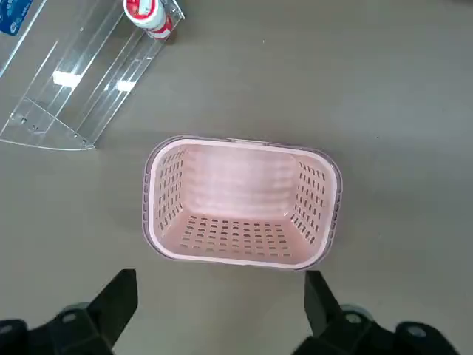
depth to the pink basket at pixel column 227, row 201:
61.3 cm.
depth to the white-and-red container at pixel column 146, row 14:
42.7 cm.
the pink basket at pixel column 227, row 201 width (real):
19.8 cm.
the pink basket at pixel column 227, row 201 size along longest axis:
29.6 cm.
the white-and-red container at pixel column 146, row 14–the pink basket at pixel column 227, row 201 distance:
36.6 cm.
